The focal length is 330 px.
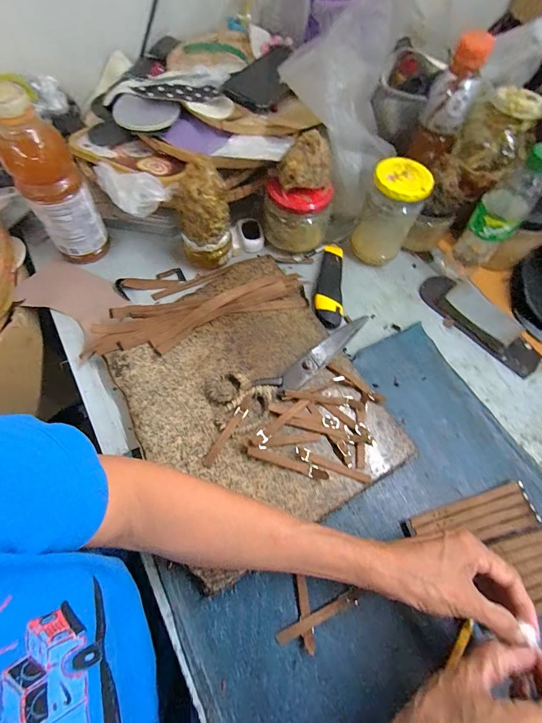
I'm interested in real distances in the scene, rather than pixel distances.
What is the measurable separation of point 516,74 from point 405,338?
0.401m

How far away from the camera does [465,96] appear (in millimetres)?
434

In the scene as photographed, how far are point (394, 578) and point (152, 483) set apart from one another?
207 mm

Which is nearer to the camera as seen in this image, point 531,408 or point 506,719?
point 506,719

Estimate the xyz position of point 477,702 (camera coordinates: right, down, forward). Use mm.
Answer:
(140, 230, 226)

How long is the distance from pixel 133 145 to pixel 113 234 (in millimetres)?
128

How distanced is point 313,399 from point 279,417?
46 millimetres

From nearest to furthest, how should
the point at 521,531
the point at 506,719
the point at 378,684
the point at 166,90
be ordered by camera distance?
the point at 506,719
the point at 378,684
the point at 521,531
the point at 166,90

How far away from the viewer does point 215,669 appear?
0.293 m

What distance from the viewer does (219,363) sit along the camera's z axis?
0.400 metres

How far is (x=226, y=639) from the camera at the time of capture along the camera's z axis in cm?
30.3

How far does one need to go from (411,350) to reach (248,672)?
0.384 m

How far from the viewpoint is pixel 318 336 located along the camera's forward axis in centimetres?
42.3

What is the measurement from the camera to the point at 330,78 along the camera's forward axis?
1.346 feet

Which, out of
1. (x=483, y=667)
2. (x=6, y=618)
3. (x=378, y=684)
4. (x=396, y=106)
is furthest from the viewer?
(x=396, y=106)

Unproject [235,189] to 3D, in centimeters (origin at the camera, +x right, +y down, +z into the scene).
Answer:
(-5.2, -24.7, 48.2)

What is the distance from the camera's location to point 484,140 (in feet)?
1.493

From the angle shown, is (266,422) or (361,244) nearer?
(266,422)

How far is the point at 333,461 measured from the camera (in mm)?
356

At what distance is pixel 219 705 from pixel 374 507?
219 millimetres

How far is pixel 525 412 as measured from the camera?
41.5 cm

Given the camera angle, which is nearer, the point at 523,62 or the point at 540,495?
the point at 540,495

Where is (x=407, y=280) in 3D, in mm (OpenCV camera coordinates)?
(206, -122, 504)
